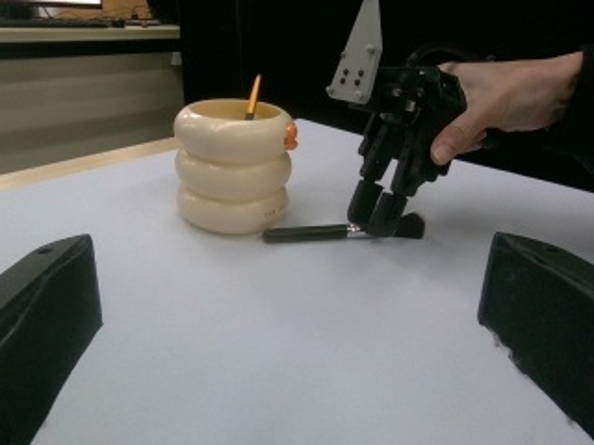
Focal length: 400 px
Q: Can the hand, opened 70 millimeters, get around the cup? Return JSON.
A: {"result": false}
